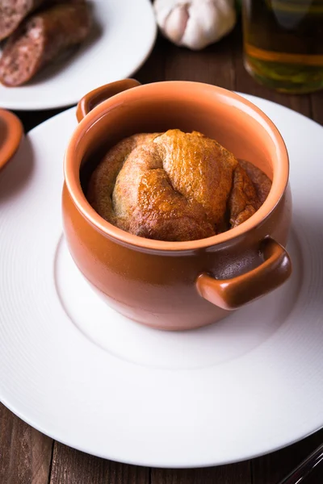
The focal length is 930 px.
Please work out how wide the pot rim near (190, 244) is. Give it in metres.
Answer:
Approximately 0.118 m.
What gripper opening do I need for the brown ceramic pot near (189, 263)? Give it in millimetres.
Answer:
Approximately 120 mm.
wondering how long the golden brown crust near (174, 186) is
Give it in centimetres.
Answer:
Approximately 9.6 cm.
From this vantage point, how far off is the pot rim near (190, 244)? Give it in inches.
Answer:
Approximately 18.2 in.
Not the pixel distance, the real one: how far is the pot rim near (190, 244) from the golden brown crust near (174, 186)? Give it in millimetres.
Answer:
Approximately 50 mm.
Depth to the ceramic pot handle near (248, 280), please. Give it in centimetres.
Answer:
Approximately 45.4 cm.
